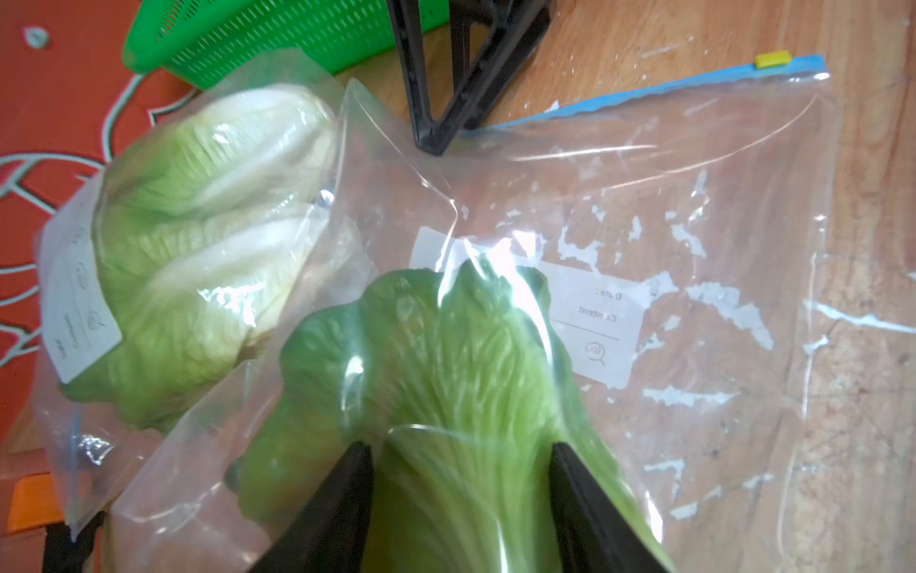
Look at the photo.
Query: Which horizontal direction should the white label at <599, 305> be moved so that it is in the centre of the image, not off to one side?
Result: left
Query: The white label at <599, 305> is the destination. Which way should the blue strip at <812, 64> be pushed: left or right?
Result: left
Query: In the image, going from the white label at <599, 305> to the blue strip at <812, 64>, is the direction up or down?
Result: up
